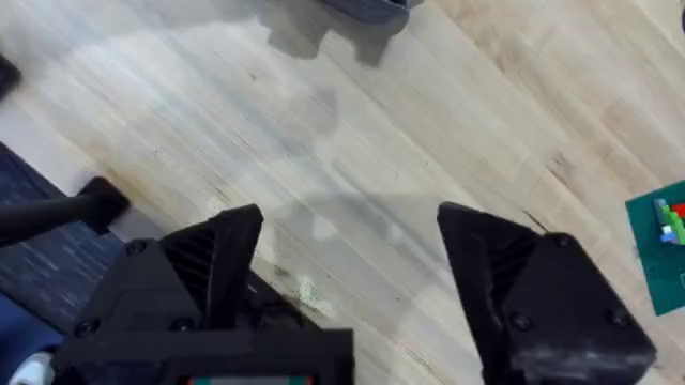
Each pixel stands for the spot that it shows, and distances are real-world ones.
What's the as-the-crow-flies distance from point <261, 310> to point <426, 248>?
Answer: The distance is about 0.208 meters.
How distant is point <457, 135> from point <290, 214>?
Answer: roughly 0.222 meters
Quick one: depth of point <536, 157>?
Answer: About 0.486 meters from the camera.
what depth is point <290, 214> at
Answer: Roughly 0.460 meters from the viewpoint.
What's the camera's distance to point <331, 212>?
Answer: The depth is 0.465 meters.
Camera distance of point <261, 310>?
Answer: It's 0.451 meters away.
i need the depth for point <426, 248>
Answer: That's 0.479 meters.
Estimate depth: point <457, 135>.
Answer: It's about 0.475 meters away.
